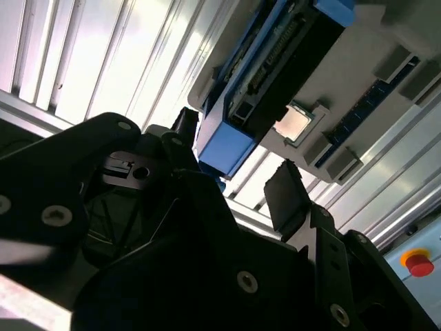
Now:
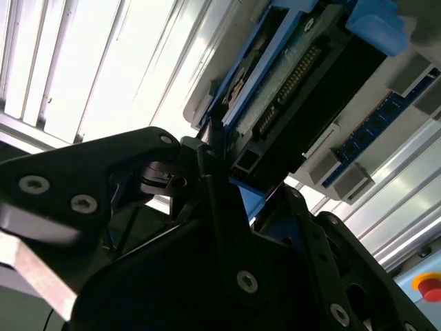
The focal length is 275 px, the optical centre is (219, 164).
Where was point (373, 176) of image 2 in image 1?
[361, 158]
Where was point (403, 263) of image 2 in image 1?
[393, 241]
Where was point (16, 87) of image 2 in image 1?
[30, 75]
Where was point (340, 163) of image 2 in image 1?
[330, 145]
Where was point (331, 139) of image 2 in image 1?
[323, 123]
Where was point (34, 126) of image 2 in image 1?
[45, 110]
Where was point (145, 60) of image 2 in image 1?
[150, 49]
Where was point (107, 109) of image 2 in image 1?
[114, 96]
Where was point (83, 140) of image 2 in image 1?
hidden
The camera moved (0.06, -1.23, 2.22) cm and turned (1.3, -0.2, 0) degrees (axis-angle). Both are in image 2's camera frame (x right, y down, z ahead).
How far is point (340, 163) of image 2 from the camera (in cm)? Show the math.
Same point in image 1: (330, 145)
Lens distortion: small
With the camera's turn undone = (330, 145) rotated by (-1.3, 0.2, 0) degrees = (331, 151)
Parallax in y = 151 - 163 = -12 px
Pixels from centre = 151 - 164 = -13 px
Depth = (focal length × move down - pixels from centre × move ahead) / parallax = (275 × (-1.23) - (-13) × 2.22) / (-12) = (-338.25 - (-28.86)) / (-12) = -309.39 / (-12) = 25.8 cm
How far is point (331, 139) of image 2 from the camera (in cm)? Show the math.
Same point in image 1: (323, 123)
Lens distortion: small
With the camera's turn undone = (323, 123) rotated by (-1.3, 0.2, 0) degrees = (324, 129)
Parallax in y = 129 - 139 = -10 px
Pixels from centre = 129 - 164 = -35 px
Depth = (focal length × move down - pixels from centre × move ahead) / parallax = (275 × (-1.23) - (-35) × 2.22) / (-10) = (-338.25 - (-77.7)) / (-10) = -260.55 / (-10) = 26.1 cm
